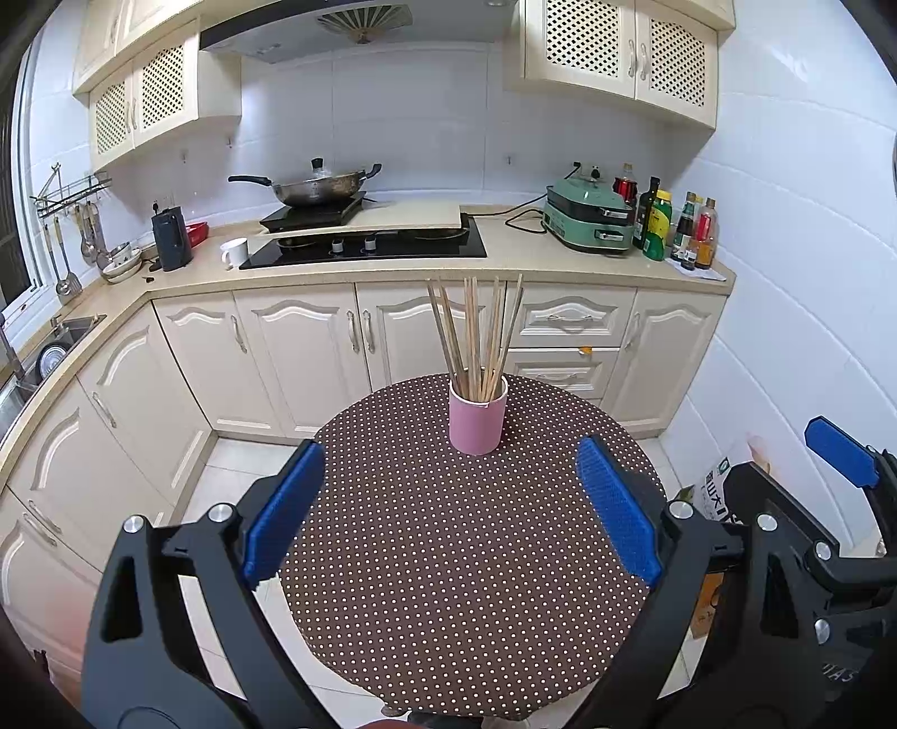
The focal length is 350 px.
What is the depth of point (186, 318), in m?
0.90
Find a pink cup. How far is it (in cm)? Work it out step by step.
Pixel: (478, 418)
Edge pixels: (448, 417), (504, 417)
Span in pixels = 504 - 448 = 56 px
Physical span ≈ 7.6 cm
Distance from the camera = focal length × physical span / span in pixels = 350 × 7.6 / 56 = 47.5 cm
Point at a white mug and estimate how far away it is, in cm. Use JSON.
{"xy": [236, 253], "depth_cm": 87.9}
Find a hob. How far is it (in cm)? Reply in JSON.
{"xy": [365, 247], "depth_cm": 91.2}
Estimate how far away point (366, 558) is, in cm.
35.2
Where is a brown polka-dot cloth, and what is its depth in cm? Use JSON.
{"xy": [449, 561], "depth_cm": 35.3}
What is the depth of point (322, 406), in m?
1.13
